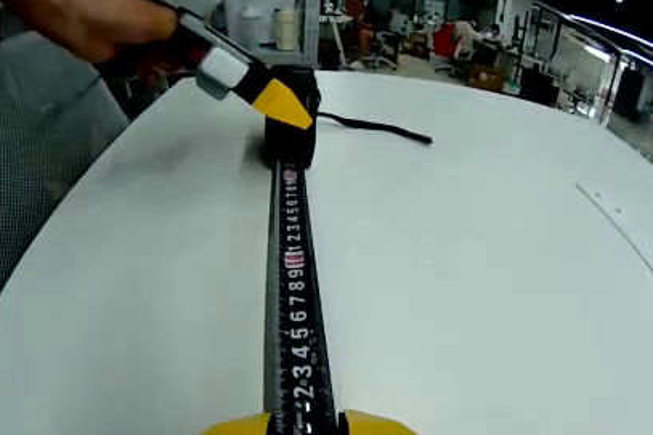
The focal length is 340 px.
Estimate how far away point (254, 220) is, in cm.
23.4
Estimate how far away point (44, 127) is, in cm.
25.8
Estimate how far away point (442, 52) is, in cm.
424.4
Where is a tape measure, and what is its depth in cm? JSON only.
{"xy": [300, 378], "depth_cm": 13.0}
